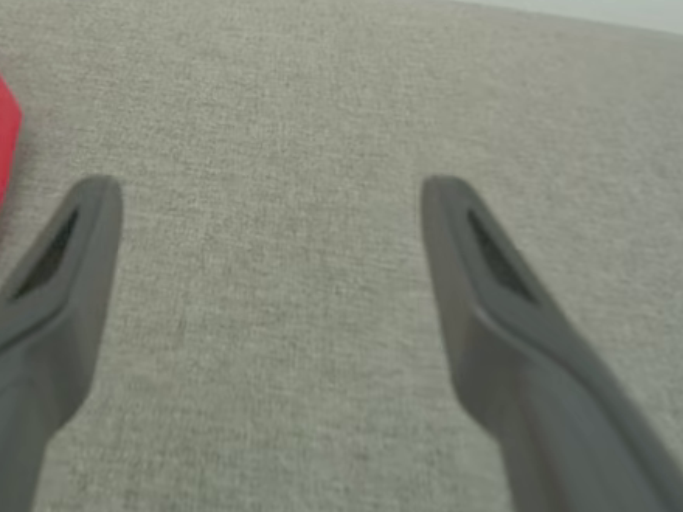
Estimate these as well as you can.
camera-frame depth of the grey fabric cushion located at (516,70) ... 322 millimeters
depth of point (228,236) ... 215 millimeters
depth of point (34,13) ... 283 millimeters
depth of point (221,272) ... 205 millimeters
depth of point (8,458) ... 72 millimeters
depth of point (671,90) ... 337 millimeters
